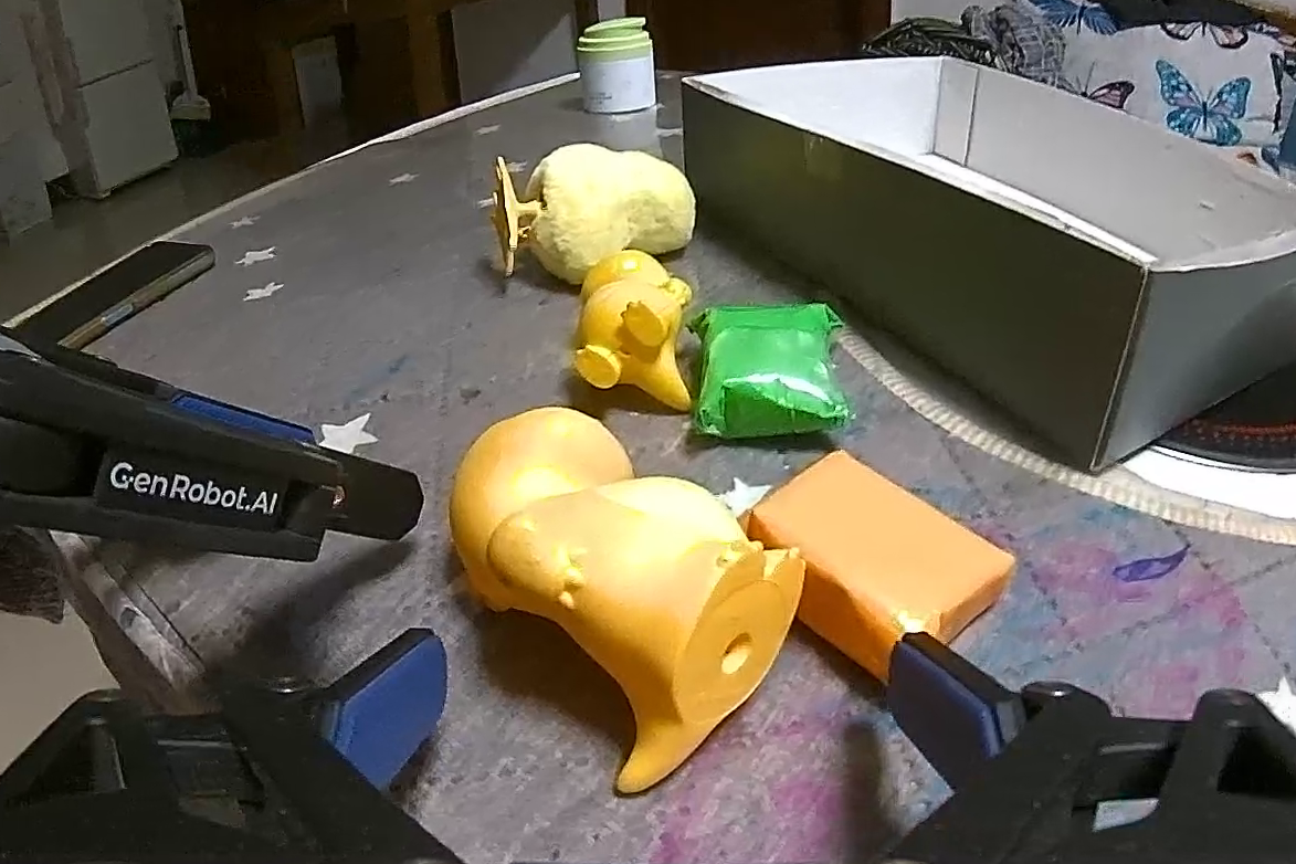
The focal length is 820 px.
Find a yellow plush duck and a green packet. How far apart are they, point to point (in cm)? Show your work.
Yellow plush duck: pixel (644, 568), depth ≈ 14.8 cm
Green packet: pixel (767, 359), depth ≈ 25.0 cm
Gap in the image plane ≈ 5.9 cm
Depth gap = 25.0 - 14.8 = 10.2 cm
Total distance = √(gap in the image plane² + depth gap²) = √(5.9² + 10.2²) = 11.8 cm
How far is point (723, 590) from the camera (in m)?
0.142
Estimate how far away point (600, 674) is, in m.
0.185
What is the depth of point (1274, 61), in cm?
118.4
